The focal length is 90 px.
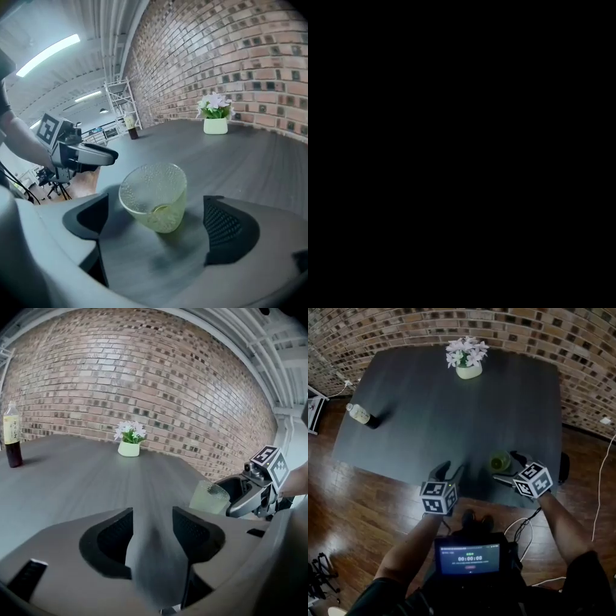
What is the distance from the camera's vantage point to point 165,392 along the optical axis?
623 millimetres

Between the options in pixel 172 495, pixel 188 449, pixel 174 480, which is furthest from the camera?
pixel 188 449

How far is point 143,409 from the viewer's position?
64.9cm

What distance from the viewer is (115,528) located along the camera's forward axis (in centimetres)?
6.9

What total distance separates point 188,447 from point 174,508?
82.4 cm

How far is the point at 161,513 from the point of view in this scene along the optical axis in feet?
0.684

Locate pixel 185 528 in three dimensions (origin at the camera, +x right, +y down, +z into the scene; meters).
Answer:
(0.033, 0.070, 0.081)

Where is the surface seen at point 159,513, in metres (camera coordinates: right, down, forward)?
(0.013, 0.127, 0.207)

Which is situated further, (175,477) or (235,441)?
(235,441)

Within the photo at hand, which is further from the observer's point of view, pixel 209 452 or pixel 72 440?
pixel 209 452

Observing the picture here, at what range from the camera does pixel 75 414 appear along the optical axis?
548 mm

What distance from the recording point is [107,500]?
19.8 cm

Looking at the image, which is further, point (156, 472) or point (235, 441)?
point (235, 441)

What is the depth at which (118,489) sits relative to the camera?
0.813 feet

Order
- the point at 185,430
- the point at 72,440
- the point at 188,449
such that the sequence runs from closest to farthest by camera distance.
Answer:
the point at 72,440
the point at 185,430
the point at 188,449

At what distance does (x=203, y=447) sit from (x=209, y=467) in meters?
0.295

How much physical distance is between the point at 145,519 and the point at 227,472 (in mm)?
1450

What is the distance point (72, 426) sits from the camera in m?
0.576

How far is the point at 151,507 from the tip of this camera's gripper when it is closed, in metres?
0.129

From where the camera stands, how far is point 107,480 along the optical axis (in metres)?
0.266

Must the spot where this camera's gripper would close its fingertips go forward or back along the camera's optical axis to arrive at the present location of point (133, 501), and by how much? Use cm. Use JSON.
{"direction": "forward", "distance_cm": 11.3}

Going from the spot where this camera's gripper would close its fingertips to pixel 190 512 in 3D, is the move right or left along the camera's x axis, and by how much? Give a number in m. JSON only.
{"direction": "right", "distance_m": 0.033}

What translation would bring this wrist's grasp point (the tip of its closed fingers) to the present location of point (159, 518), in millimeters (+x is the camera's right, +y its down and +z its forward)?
(5, 81, 82)

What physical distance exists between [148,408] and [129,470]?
21.33 inches

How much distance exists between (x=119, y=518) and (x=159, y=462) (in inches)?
19.01

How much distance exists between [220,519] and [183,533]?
0.043 m

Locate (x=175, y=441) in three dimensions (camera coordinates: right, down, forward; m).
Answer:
(0.193, -0.188, 0.799)
